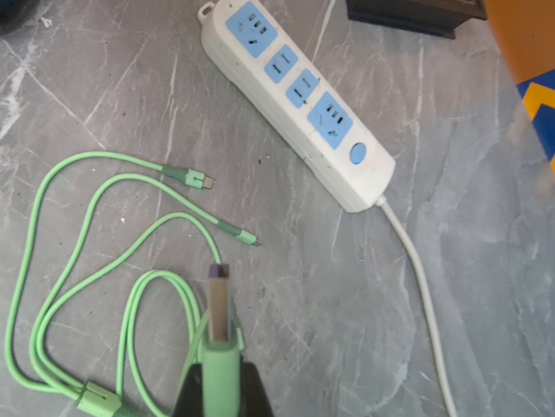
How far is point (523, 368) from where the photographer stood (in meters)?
0.41

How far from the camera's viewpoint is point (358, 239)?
32.6 cm

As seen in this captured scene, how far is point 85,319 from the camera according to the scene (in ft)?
0.69

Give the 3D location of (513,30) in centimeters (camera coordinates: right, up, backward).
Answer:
(29.6, 21.5, -49.8)

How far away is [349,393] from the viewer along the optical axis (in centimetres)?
30.0

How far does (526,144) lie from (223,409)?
1.705 feet

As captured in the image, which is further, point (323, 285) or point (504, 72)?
point (504, 72)

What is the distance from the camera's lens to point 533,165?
0.48m

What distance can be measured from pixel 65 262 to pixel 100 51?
13.7 cm

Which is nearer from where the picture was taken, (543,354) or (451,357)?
(451,357)

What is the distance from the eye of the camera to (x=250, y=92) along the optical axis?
0.905 ft

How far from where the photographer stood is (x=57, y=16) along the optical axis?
0.22 meters

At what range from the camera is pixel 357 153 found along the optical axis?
0.30 m

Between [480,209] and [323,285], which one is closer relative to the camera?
[323,285]

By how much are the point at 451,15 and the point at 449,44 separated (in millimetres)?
50

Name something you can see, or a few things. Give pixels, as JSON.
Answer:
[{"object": "green cable", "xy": [74, 285]}]

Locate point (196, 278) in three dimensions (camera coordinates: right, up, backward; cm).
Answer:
(-5.7, -4.4, -24.8)

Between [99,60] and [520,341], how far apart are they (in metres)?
0.46
